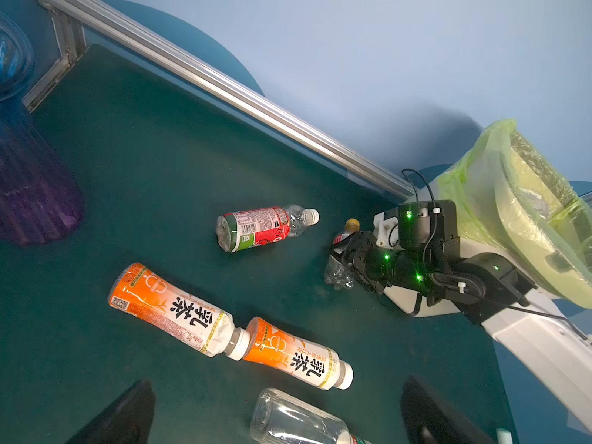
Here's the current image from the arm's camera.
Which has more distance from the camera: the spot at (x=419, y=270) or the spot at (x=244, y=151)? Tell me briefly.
My answer is the spot at (x=244, y=151).

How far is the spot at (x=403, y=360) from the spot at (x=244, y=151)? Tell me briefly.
It's about 53.3 cm.

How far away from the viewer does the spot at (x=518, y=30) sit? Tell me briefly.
43.1 cm, roughly.

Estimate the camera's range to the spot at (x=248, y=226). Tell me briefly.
Roughly 39.5 cm from the viewpoint.

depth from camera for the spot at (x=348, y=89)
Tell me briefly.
It's about 51.3 cm away.

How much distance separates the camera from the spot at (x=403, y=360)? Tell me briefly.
Depth: 51.9 cm.

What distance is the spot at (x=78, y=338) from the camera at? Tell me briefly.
Its depth is about 27.5 cm.

